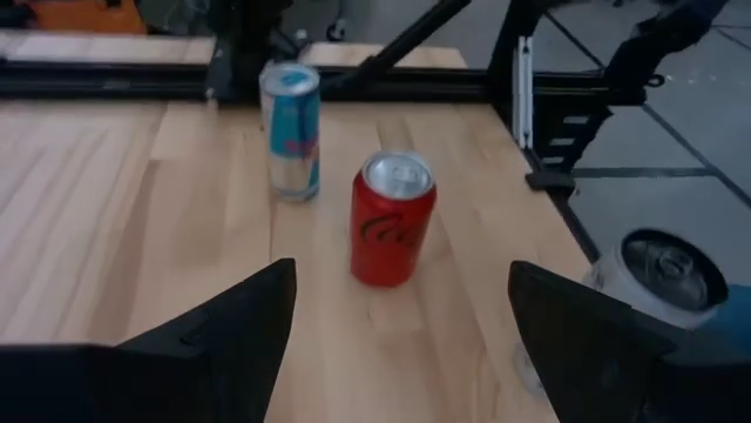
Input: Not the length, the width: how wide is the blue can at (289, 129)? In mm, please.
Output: 49
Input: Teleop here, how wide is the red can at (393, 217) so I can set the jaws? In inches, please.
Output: 2.3
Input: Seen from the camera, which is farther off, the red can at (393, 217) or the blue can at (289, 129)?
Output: blue can
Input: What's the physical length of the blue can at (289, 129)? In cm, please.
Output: 13.8
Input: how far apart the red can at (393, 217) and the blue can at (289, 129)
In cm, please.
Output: 14.0
